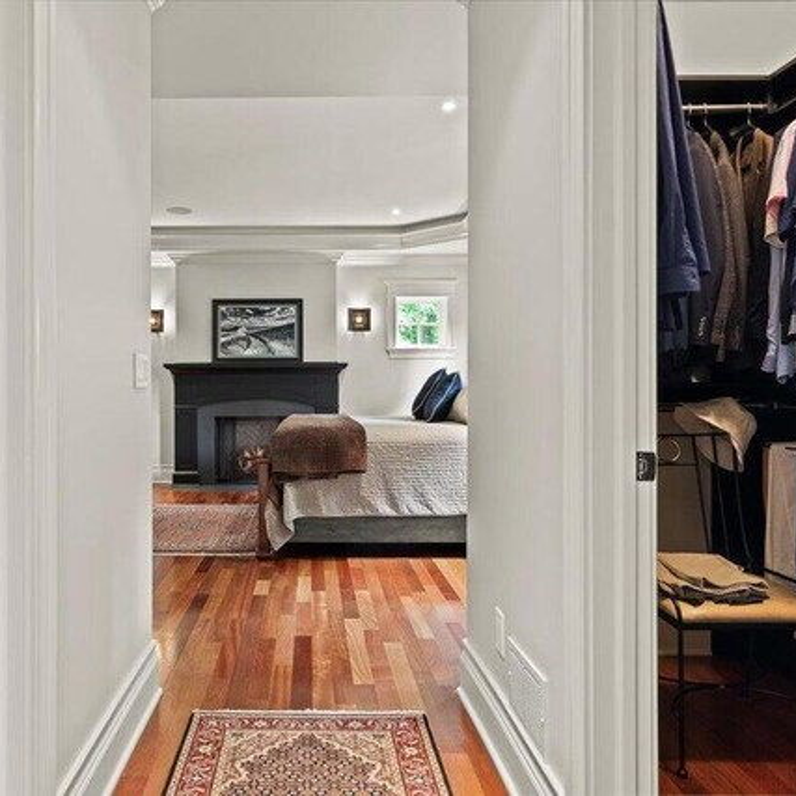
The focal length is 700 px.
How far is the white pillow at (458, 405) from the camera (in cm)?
526.6
